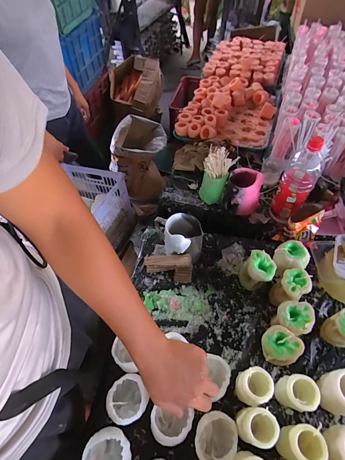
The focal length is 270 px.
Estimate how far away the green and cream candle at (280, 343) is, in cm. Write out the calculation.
Opposite edges: (261, 346), (304, 346)
Physical span ≈ 8.6 cm
Span in the image = 304 - 261 = 43 px
Depth = focal length · physical span / span in the image = 270 · 8.6 / 43 = 54.0 cm
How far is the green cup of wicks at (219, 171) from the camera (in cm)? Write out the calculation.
Opposite edges: (226, 148), (202, 200)
Physical span ≈ 16.2 cm
Span in the image = √((226 - 202)² + (200 - 148)²) = 57 px
Depth = focal length · physical span / span in the image = 270 · 16.2 / 57 = 76.7 cm
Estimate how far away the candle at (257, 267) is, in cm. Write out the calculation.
Opposite edges: (268, 254), (246, 289)
Physical span ≈ 9.7 cm
Span in the image = √((268 - 246)² + (289 - 254)²) = 41 px
Depth = focal length · physical span / span in the image = 270 · 9.7 / 41 = 63.9 cm
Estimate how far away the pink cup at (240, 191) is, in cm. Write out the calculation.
Opposite edges: (247, 167), (237, 215)
Physical span ≈ 13.7 cm
Span in the image = √((247 - 237)² + (215 - 167)²) = 49 px
Depth = focal length · physical span / span in the image = 270 · 13.7 / 49 = 75.5 cm
